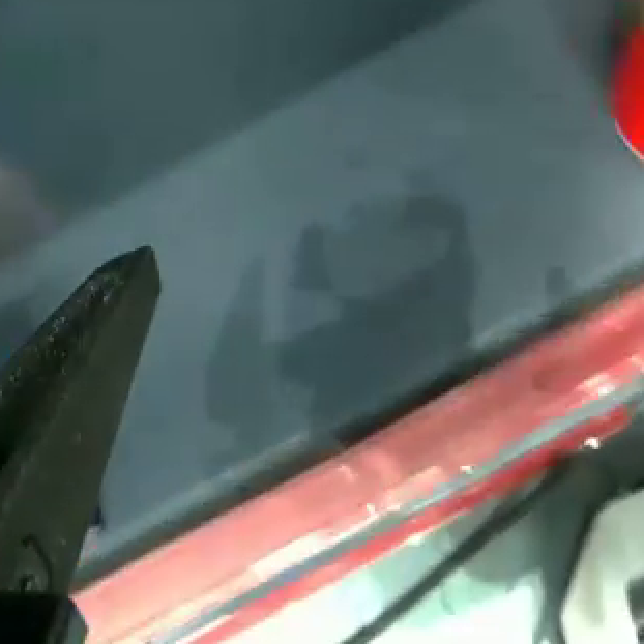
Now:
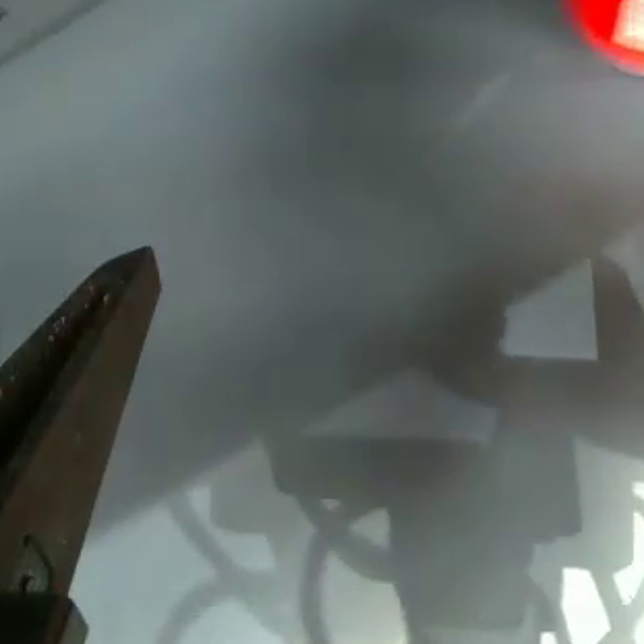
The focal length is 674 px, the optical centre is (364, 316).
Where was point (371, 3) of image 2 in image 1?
out of view
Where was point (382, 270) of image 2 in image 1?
[388, 0]
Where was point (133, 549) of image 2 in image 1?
[206, 184]
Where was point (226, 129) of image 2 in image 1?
out of view
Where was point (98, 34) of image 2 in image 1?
out of view
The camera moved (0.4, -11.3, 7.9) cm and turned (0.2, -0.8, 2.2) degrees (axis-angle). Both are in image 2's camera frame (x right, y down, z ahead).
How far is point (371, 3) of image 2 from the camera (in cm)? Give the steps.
In image 1: out of view, so can't triangulate
Depth ≈ 20.5 cm
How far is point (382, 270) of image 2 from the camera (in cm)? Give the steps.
In image 1: (388, 0)
Lens distortion: small
Corrected for the turn = (388, 0) rotated by (-0.2, 0.8, -2.2) degrees = (385, 2)
Shift in y = 2 − 270 = -268 px
Pixels from centre = 2 − 316 = -314 px
Depth = (focal length × move down − pixels from centre × move ahead) ÷ shift = (674 × (-11.3) − (-314) × 7.9) ÷ (-268) = (-7616.2 − (-2480.6)) ÷ (-268) = -5135.6 ÷ (-268) = 19.2 cm
